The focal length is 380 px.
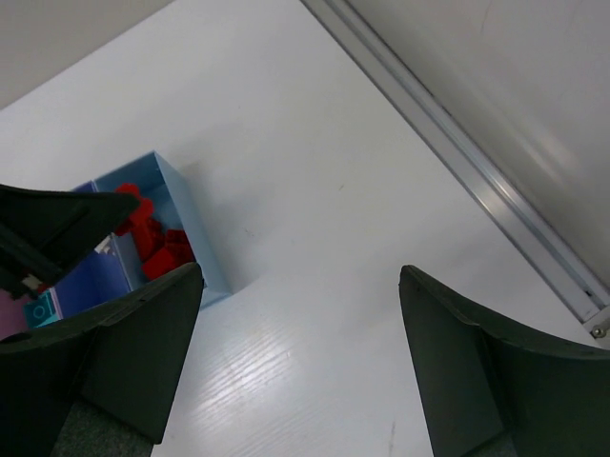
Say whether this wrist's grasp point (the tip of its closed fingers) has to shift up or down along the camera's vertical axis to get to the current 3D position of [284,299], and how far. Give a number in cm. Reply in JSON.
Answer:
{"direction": "down", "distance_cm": 6.3}

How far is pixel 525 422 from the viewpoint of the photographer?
0.205ft

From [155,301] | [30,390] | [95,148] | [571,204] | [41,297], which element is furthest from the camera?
[95,148]

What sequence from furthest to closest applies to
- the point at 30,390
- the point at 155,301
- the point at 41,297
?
1. the point at 41,297
2. the point at 155,301
3. the point at 30,390

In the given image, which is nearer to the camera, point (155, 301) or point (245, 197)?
point (155, 301)

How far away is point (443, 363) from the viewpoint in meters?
0.098

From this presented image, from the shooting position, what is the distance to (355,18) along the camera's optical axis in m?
0.515

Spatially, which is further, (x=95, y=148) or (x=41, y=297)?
(x=95, y=148)

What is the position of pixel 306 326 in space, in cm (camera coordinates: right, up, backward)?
(-0.8, -10.9, -40.7)

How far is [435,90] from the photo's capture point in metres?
0.480

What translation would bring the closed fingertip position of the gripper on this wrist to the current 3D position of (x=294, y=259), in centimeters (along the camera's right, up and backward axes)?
(-1.5, -1.9, -27.7)

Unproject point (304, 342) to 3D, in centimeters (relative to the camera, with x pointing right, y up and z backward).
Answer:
(-1.0, -12.6, -40.3)

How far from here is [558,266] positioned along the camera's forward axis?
402 millimetres

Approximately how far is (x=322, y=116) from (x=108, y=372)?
0.423 metres

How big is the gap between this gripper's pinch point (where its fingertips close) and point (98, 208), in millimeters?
199

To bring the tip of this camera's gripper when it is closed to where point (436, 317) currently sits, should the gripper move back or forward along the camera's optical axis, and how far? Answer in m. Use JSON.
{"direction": "back", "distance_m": 0.045}

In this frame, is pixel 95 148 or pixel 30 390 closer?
pixel 30 390

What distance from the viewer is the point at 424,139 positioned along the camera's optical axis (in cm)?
45.1

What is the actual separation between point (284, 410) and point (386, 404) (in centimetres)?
10.6

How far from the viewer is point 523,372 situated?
0.200ft

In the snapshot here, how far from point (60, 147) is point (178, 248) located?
25.0 cm

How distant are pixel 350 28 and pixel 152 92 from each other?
0.285 metres

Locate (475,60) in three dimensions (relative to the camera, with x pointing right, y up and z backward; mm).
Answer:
(170, 174, -391)

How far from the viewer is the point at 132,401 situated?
0.308 ft

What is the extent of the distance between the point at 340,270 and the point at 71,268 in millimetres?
257

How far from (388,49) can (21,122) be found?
515 mm

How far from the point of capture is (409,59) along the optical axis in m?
0.492
